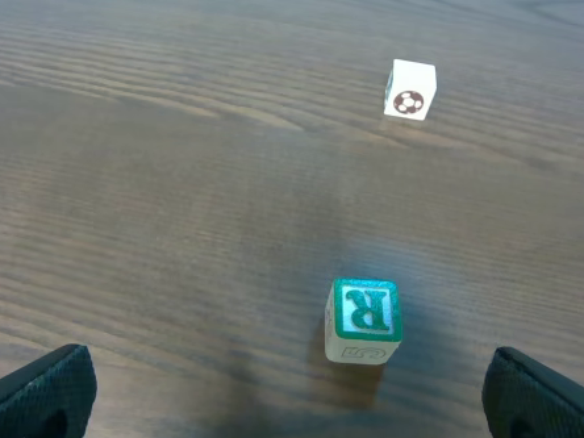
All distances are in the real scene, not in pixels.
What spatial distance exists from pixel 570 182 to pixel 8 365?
351 millimetres

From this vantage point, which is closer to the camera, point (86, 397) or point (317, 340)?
point (86, 397)

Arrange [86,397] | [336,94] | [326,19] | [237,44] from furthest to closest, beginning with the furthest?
[326,19], [237,44], [336,94], [86,397]

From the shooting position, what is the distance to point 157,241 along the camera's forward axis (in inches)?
9.56

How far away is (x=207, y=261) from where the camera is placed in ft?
0.779

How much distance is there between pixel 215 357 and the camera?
0.676 feet

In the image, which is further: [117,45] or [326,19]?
[326,19]

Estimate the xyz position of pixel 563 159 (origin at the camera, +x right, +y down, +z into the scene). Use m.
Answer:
(0.195, -0.042, 0.307)

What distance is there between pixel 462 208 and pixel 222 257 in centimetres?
15.4

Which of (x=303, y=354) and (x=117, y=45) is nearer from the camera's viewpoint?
(x=303, y=354)

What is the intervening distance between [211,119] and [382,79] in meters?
0.145

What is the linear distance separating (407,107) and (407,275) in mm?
136

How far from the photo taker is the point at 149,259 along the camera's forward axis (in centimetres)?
23.5

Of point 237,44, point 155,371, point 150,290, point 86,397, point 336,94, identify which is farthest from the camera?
point 237,44

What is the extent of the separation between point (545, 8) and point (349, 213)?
36.3 centimetres

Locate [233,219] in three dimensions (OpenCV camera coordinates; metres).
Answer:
(-0.035, 0.000, 0.256)

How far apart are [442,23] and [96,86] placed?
0.320 m

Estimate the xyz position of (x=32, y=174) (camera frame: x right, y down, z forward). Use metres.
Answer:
(-0.164, -0.028, 0.266)

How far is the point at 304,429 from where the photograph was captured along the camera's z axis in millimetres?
190

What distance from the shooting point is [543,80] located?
0.365m

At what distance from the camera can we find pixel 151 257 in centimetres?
23.7

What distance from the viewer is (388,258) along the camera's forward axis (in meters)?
0.247

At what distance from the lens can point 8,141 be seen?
0.281 meters
